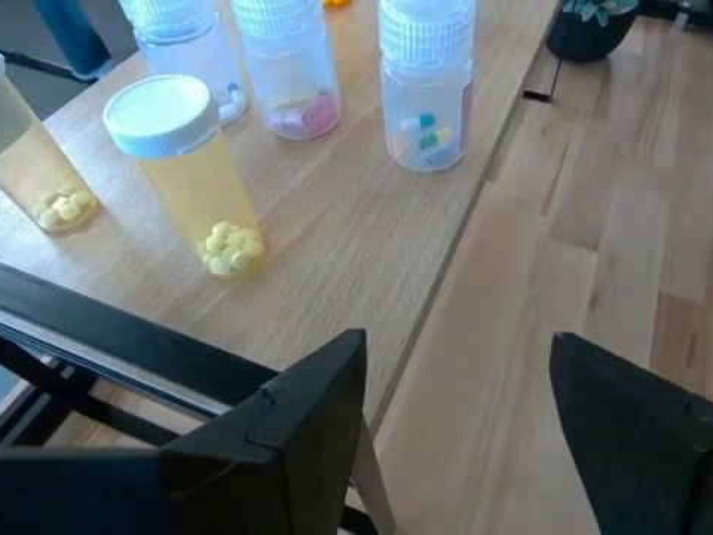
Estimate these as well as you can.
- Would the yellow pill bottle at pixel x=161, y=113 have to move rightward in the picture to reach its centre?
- Yes.
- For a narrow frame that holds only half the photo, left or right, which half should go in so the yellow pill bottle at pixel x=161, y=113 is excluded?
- Right.
